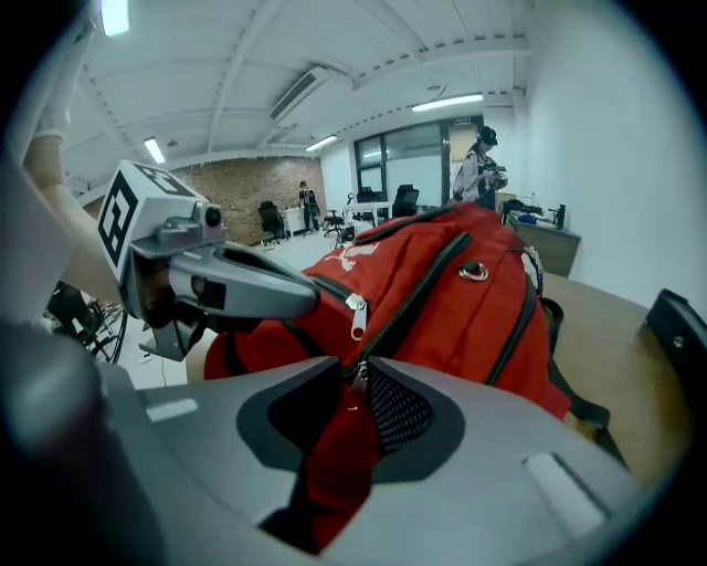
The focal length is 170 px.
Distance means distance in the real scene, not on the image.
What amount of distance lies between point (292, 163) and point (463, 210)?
572.0cm

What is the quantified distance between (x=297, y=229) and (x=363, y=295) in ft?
16.488

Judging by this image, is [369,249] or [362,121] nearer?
[369,249]

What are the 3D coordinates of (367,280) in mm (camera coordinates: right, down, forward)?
(14, 4, 190)

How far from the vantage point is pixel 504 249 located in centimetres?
16.5

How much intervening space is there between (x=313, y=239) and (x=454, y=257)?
416.2 cm

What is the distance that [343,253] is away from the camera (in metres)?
0.256

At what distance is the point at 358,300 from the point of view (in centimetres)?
17.3

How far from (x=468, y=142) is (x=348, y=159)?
3.200 m

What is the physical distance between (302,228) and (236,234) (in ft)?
6.056

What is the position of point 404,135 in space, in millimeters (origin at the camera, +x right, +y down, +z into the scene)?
(1223, -3485, 3298)

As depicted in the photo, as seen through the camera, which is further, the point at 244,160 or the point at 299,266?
the point at 244,160

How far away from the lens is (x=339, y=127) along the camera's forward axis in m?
3.482

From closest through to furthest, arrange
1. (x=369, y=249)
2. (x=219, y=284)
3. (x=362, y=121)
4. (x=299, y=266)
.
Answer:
1. (x=219, y=284)
2. (x=369, y=249)
3. (x=299, y=266)
4. (x=362, y=121)

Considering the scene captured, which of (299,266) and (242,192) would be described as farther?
(242,192)

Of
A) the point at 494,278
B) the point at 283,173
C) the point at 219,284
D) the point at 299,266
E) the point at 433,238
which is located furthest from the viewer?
the point at 283,173

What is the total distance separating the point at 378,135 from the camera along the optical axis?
12.095 ft

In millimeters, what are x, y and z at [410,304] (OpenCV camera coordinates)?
(49, 25, 144)

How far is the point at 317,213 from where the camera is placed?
4691 millimetres

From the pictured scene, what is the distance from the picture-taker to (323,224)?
5097 millimetres

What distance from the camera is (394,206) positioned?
11.092ft

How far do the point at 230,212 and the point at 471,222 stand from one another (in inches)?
196.78

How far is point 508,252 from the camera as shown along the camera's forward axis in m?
0.160
